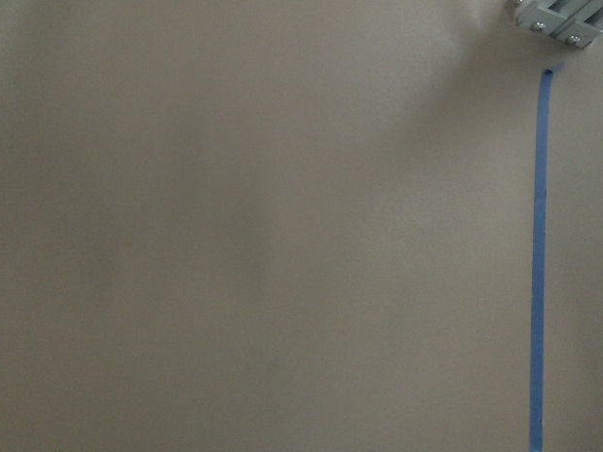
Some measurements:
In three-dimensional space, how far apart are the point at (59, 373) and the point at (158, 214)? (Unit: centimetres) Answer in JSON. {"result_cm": 9.7}
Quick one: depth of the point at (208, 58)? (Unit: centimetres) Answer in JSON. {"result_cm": 29.1}
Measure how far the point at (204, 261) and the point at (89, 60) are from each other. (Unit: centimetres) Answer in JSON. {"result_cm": 13.9}
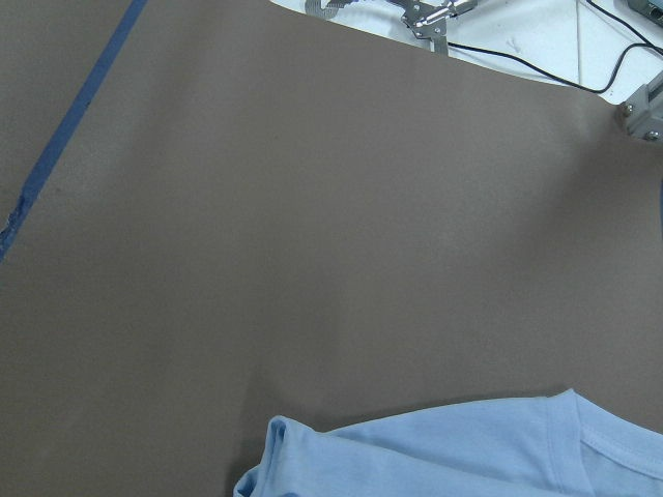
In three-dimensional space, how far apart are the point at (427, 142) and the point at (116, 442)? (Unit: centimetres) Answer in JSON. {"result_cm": 25.4}
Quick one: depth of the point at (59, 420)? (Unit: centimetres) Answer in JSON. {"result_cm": 22.4}
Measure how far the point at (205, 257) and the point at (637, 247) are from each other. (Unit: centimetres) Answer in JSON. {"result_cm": 28.0}
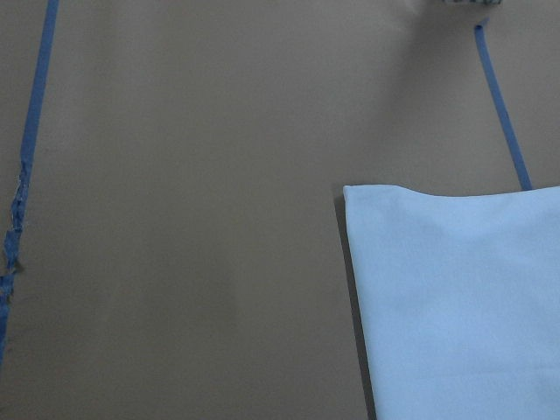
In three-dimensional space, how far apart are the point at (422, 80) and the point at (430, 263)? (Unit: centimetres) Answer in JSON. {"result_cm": 17.2}
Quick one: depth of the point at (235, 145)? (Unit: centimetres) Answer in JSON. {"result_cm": 32.7}
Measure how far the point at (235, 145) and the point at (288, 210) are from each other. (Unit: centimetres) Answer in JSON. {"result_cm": 6.9}
